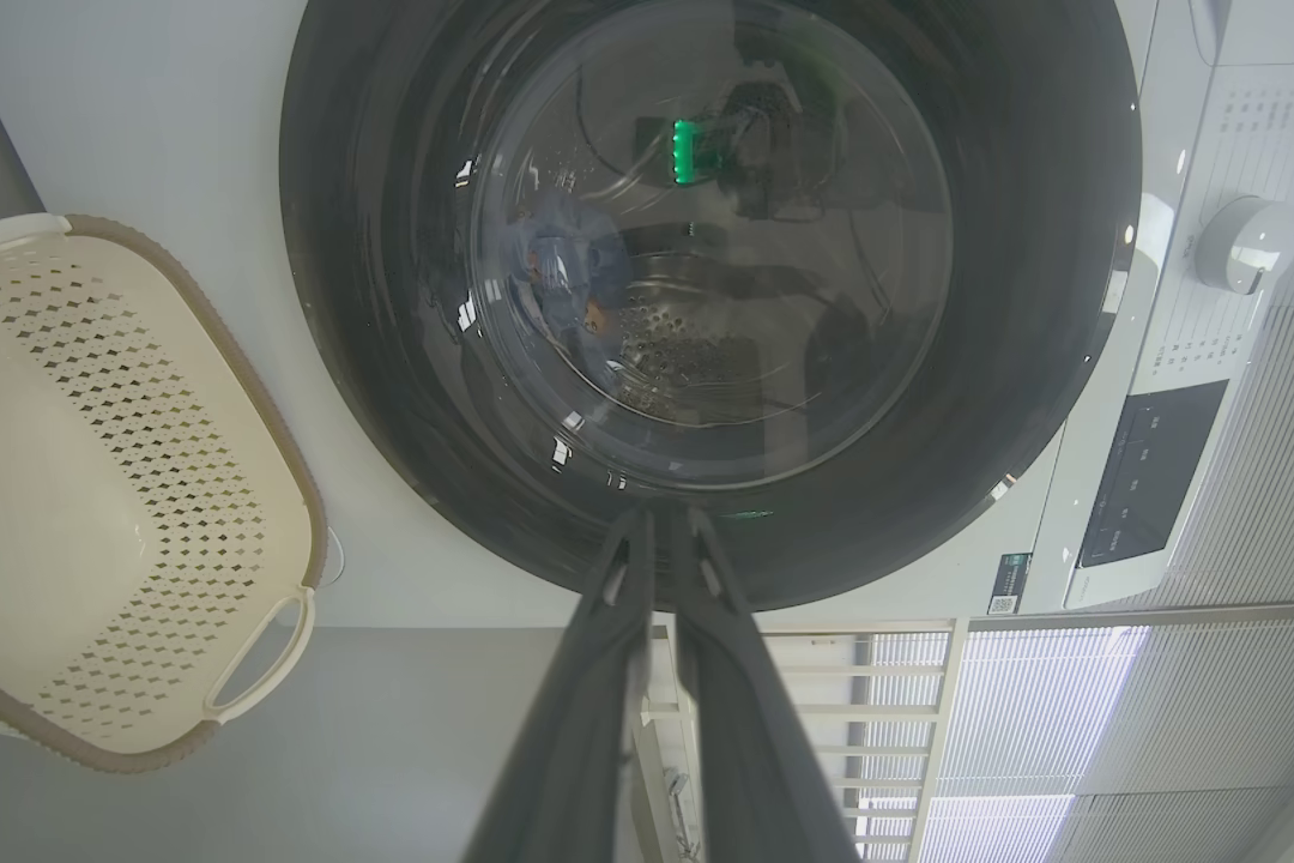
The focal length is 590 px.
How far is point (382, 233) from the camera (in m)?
0.338
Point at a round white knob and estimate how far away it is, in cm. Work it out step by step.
Position in the image: (1246, 241)
Edges: (1237, 293), (1256, 196)
Apparent span = √((1256 - 1237)² + (293 - 196)²) = 99 px
Physical span ≈ 5.8 cm
Depth = focal length × physical span / apparent span = 590 × 5.8 / 99 = 34.6 cm
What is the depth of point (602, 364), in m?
0.424
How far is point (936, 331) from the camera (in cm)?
36.4
